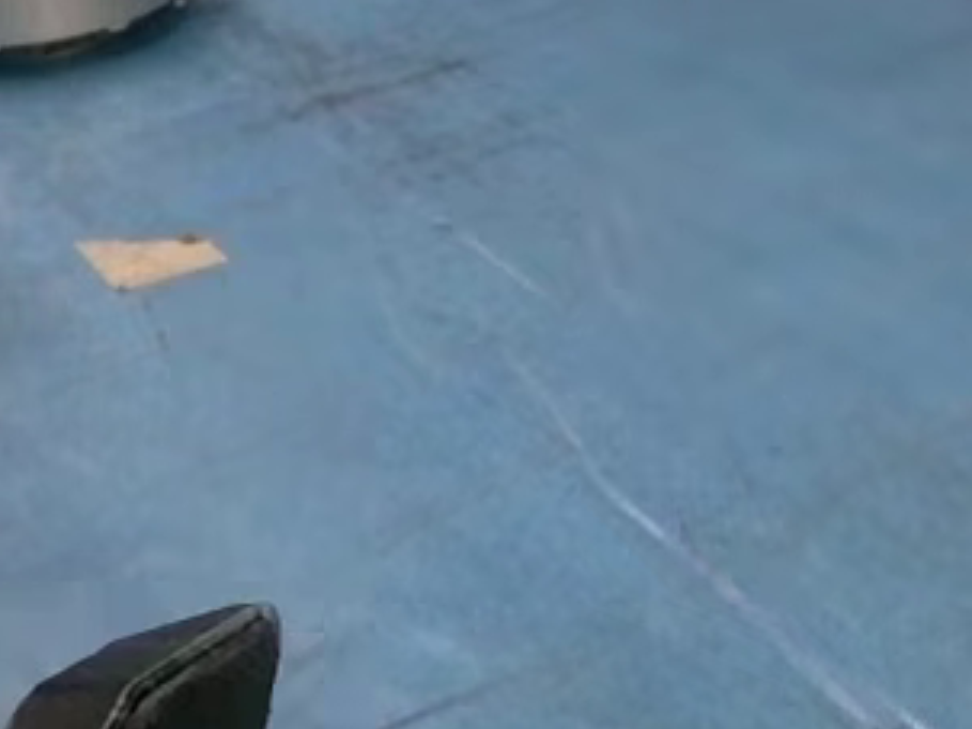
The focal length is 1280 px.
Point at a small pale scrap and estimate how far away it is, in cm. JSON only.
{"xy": [126, 264], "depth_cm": 27.2}
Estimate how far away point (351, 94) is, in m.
0.334
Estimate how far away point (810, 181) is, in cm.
29.3
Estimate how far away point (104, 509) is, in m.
0.213
